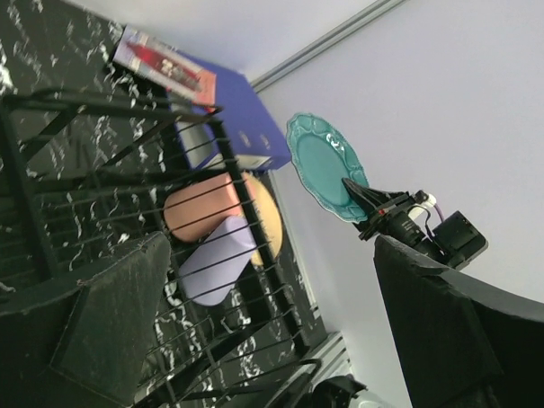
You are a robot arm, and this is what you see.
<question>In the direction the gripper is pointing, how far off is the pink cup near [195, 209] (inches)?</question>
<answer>9.7</answer>
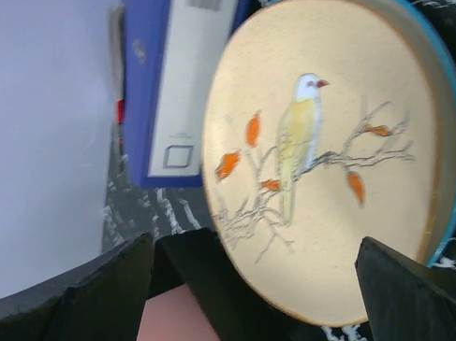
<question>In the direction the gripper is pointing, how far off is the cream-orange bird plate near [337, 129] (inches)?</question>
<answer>3.0</answer>
